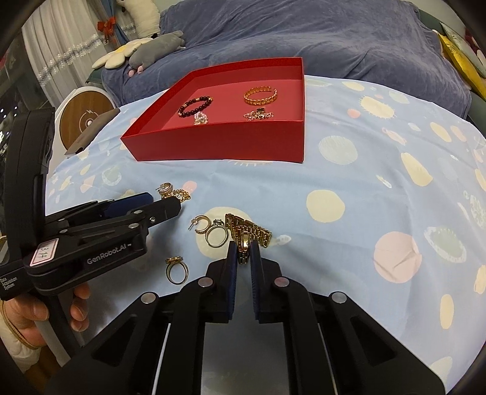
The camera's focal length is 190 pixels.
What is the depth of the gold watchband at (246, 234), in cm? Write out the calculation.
Real size ≈ 2.5 cm
Endpoints: (233, 239), (263, 228)
Size in the image = √((263 - 233)² + (239 - 228)²) = 32 px
Distance from the camera = focal length · real size / size in the image = 190 · 2.5 / 32 = 14.8 cm
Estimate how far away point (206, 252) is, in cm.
14.6
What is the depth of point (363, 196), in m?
0.14
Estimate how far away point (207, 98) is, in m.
0.31
